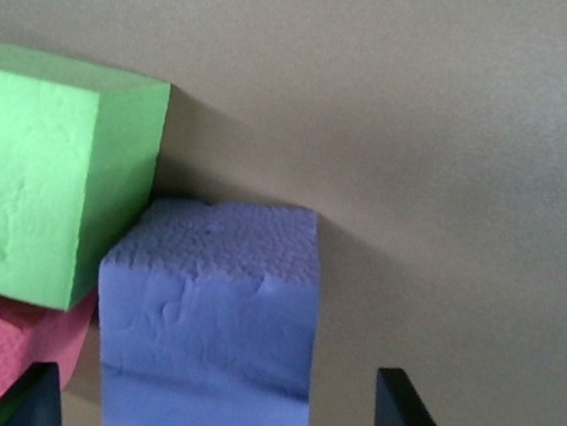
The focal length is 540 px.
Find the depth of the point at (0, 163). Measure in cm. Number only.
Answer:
13.1
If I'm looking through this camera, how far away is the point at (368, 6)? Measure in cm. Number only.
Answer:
17.2
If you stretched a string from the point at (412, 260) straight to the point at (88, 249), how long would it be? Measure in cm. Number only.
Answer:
11.3
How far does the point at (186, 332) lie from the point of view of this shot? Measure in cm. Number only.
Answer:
14.5
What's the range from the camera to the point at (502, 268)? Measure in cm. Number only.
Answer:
19.7
